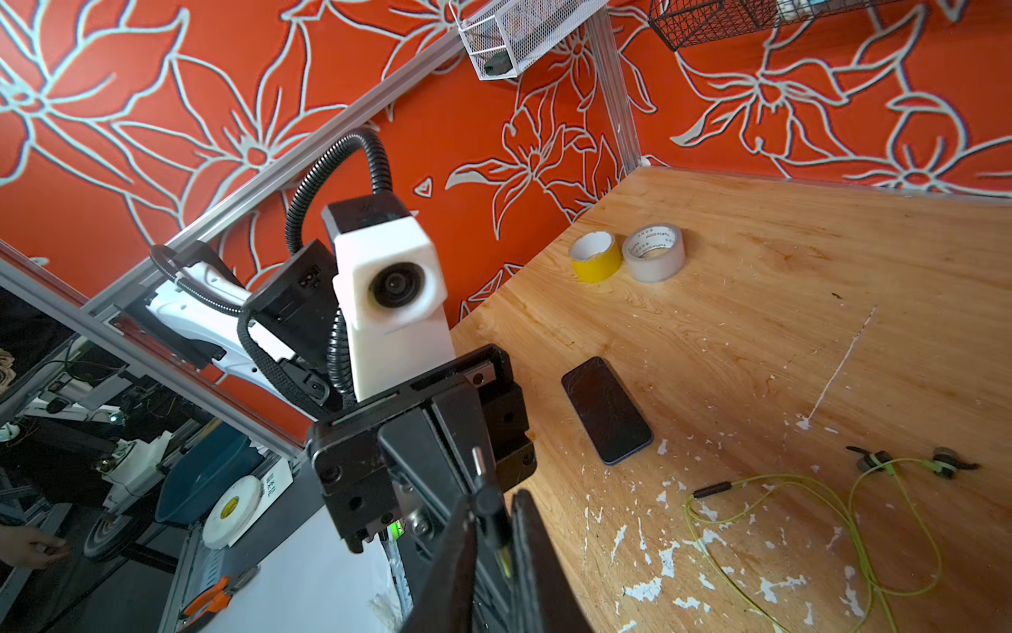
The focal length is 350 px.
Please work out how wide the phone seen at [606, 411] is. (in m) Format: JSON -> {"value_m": 0.073}
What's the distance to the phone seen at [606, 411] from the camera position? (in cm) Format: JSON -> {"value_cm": 48.2}
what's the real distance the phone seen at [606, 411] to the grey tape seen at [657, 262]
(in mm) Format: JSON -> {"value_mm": 251}
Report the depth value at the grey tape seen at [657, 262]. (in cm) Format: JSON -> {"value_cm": 58.1}
